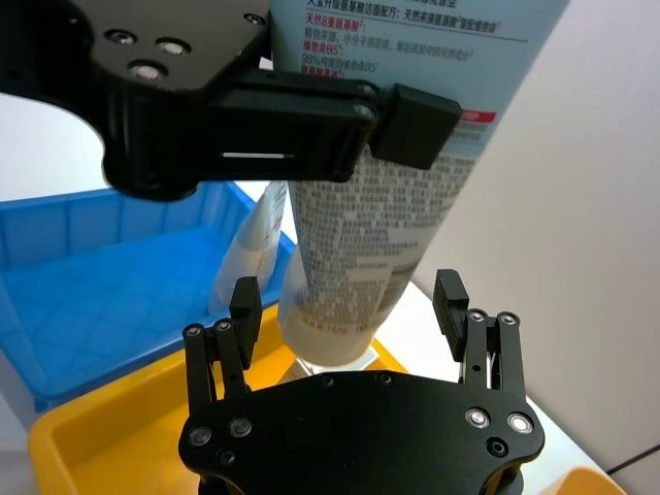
Less than 5.6 cm from the camera: is that where the spot at (239,20) is? Return a boolean.
false

Need depth of the spot at (93,400) from the camera. [cm] Answer in a sentence.
Relative to the camera, the spot at (93,400) sits at a depth of 23.0 cm.

Can you tell how far the spot at (331,392) is from the camera (cm)? Answer in a sentence.
The estimated depth of the spot at (331,392) from the camera is 11.3 cm.

From this vantage point, how far off is the spot at (216,91) (cm)? Answer in a sentence.
The distance from the camera to the spot at (216,91) is 6.7 cm.

